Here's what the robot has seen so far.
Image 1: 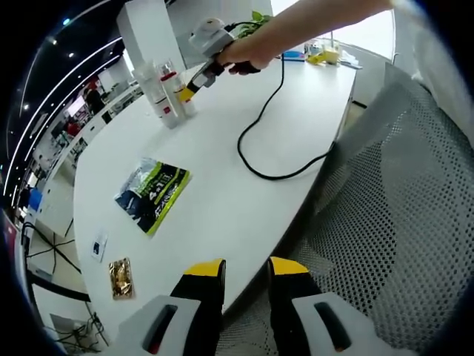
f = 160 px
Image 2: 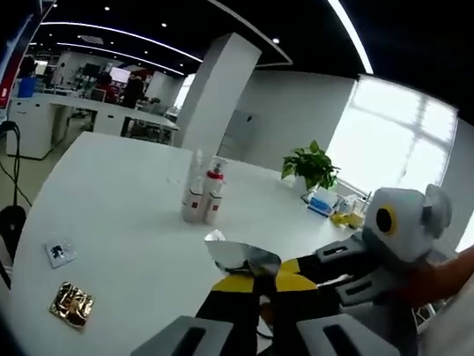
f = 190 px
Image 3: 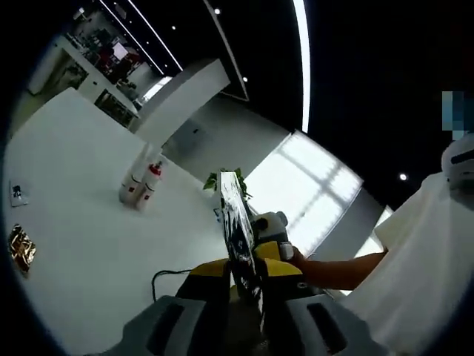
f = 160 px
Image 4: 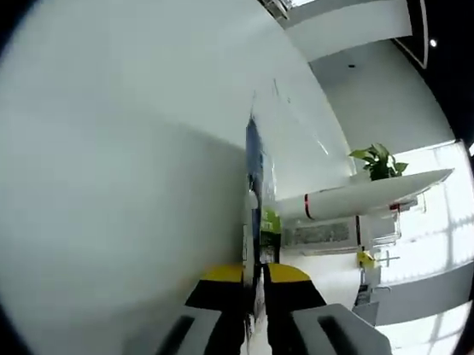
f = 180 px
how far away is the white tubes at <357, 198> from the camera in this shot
12.4 centimeters
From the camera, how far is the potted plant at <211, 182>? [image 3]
131.6 centimeters
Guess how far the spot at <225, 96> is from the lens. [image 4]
16.5 centimeters
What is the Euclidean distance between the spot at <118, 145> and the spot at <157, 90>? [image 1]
26.0 centimeters
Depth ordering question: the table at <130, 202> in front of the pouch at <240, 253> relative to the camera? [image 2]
no
